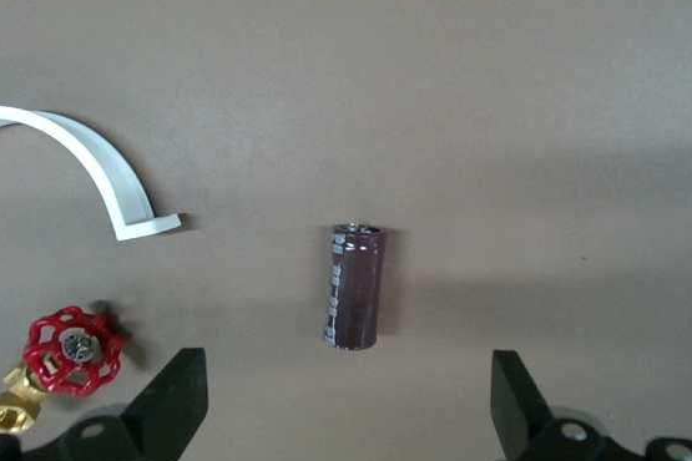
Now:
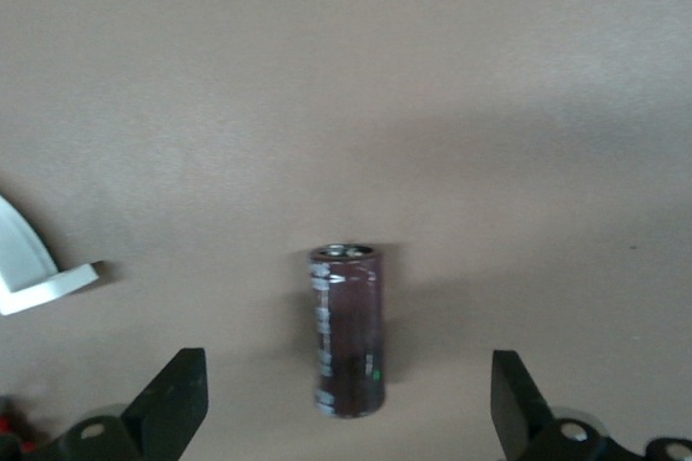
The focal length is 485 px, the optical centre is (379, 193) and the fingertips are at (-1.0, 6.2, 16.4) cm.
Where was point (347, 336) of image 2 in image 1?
[352, 289]
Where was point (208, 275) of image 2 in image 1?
[259, 234]
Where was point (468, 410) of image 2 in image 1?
[440, 365]
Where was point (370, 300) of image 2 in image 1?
[373, 267]
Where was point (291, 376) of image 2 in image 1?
[308, 313]
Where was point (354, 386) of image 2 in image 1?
[353, 327]
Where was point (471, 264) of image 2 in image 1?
[456, 254]
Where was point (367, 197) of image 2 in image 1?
[382, 192]
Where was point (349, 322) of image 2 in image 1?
[355, 279]
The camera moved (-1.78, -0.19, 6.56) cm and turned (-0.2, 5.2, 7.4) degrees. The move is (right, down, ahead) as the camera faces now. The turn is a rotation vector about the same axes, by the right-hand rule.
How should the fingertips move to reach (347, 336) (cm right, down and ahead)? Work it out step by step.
In image 1: (352, 289)
Lens distortion: small
Corrected for the turn = (352, 289) rotated by (0.2, -5.2, -7.4) degrees = (320, 294)
Disparity in y = 294 - 336 = -42 px
Pixels from centre = 294 - 193 = 101 px
Depth = (focal length * move down - pixels from centre * move ahead) / disparity = (485 * (-0.19) - 101 * 6.56) / (-42) = (-92.15 - 662.56) / (-42) = -754.71 / (-42) = 18.0 cm
Right of the camera = (x - centre x) * depth / focal length = (347 - 379) * 18.0 / 485 = -1.2 cm
Down from the camera = (y - centre y) * depth / focal length = (336 - 193) * 18.0 / 485 = 5.3 cm
Offset = (right, down, depth) - fingertips = (-1.2, 5.3, 18.0) - (-1.0, 6.2, 16.4) = (-0.2, -0.9, 1.6) cm
Between the fingers? no
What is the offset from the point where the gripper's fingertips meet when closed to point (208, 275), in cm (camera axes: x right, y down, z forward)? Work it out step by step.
In image 1: (259, 234)
Lens distortion: small
Corrected for the turn = (259, 234) rotated by (0.2, -5.2, -7.4) degrees = (218, 252)
Disparity in y = 252 - 275 = -23 px
Pixels from centre = 252 - 193 = 59 px
Depth = (focal length * move down - pixels from centre * move ahead) / disparity = (485 * (-0.19) - 59 * 6.56) / (-23) = (-92.15 - 387.04) / (-23) = -479.19 / (-23) = 20.8 cm
Right of the camera = (x - centre x) * depth / focal length = (208 - 379) * 20.8 / 485 = -7.3 cm
Down from the camera = (y - centre y) * depth / focal length = (275 - 193) * 20.8 / 485 = 3.5 cm
Offset = (right, down, depth) - fingertips = (-7.3, 3.5, 20.8) - (-1.0, 6.2, 16.4) = (-6.3, -2.7, 4.4) cm
Between the fingers? no
